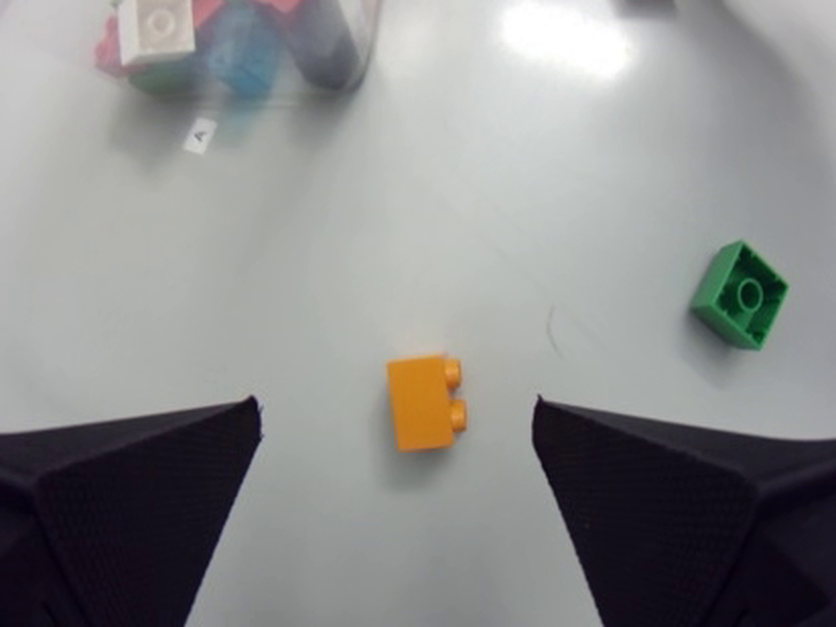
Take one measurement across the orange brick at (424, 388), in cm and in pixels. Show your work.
Actual size ≈ 3.2 cm
Endpoints: (421, 355), (432, 448)
Apparent size = √((432 - 421)² + (448 - 355)²) = 94 px
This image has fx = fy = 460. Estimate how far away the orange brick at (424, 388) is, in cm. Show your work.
Depth = focal length · actual size / apparent size = 460 · 3.2 / 94 = 15.7 cm
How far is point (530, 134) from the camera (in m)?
0.18
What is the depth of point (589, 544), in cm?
7.6
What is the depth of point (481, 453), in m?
0.18
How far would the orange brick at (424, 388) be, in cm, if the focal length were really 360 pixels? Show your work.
Depth = focal length · actual size / apparent size = 360 · 3.2 / 94 = 12.3 cm
